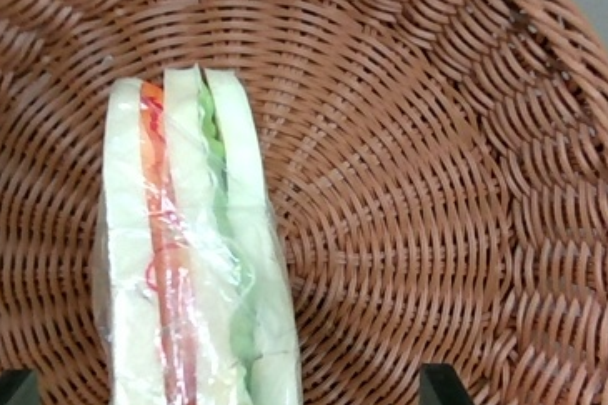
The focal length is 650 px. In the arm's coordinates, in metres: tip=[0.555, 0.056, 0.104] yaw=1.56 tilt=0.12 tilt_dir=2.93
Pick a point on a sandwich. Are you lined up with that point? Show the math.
Sandwich: pixel (194, 314)
Going straight down, the gripper lands at: (225, 342)
Gap right in the picture: about -0.009 m
Gap up in the picture: about 0.006 m
Picture right, in the arm's axes = (cos(yaw), sin(yaw)) = (cos(1.56), sin(1.56)) = (0.011, 1.000)
Picture up, in the arm's axes = (-sin(yaw), cos(yaw)) = (-1.000, 0.011)
Move = gap right * picture right + gap up * picture up = -0.009 * (0.011, 1.000) + 0.006 * (-1.000, 0.011) = (-0.006, -0.009) m
Target = tip + move = (0.555, 0.056) + (-0.006, -0.009) = (0.549, 0.047) m
Length of the move = sqrt((-0.006)^2 + (-0.009)^2) = 0.011 m
Lined up (within 0.02 m)? 0.011 < 0.02, so yes
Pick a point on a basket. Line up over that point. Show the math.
Basket: pixel (468, 147)
Going straight down, the gripper lands at: (225, 342)
Gap right in the picture: about 0.094 m
Gap up in the picture: about 0.043 m
Picture right, in the arm's axes = (cos(yaw), sin(yaw)) = (cos(1.56), sin(1.56)) = (0.011, 1.000)
Picture up, in the arm's axes = (-sin(yaw), cos(yaw)) = (-1.000, 0.011)
Move = gap right * picture right + gap up * picture up = 0.094 * (0.011, 1.000) + 0.043 * (-1.000, 0.011) = (-0.042, 0.094) m
Target = tip + move = (0.555, 0.056) + (-0.042, 0.094) = (0.513, 0.150) m
Length of the move = sqrt((-0.042)^2 + 0.094^2) = 0.103 m
Lined up to begin with (within 0.02 m)? 0.103 >= 0.02, so no
